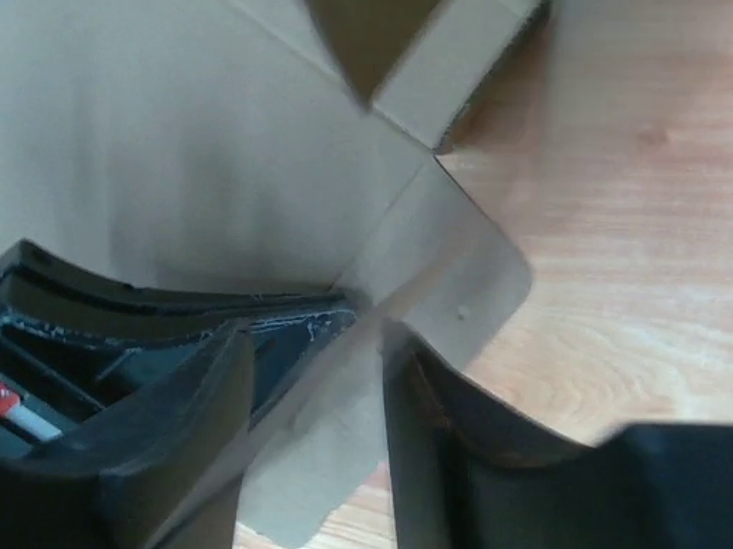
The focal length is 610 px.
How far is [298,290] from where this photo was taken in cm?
24.6

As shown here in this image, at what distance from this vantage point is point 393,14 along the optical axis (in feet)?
0.728

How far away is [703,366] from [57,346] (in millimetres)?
206

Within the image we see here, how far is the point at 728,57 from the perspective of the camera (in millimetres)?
198

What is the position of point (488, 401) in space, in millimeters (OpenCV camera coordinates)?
(19, 20, 97)

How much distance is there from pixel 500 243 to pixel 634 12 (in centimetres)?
8.6

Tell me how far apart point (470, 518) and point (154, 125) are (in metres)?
0.234

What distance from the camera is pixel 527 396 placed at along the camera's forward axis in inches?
8.99

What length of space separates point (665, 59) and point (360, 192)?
4.33 inches

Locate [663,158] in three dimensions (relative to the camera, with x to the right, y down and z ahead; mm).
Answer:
(97, -38, 206)

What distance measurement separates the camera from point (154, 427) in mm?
82

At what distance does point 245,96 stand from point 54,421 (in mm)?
142

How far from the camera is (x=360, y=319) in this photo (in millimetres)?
241

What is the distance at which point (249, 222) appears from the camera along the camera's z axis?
0.812ft

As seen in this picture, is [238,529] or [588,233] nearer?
[588,233]

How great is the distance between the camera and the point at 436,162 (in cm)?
22.5

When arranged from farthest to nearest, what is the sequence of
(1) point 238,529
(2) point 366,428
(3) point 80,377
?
(1) point 238,529 → (2) point 366,428 → (3) point 80,377

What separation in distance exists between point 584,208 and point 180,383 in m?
0.160

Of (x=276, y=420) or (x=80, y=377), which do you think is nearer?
(x=80, y=377)

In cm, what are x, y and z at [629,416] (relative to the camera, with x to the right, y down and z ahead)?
(9.1, 4.9, 22.0)

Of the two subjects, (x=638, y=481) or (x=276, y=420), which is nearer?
(x=638, y=481)

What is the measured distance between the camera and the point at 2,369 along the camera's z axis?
0.511ft

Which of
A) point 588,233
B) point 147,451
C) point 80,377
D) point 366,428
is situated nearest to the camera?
point 147,451
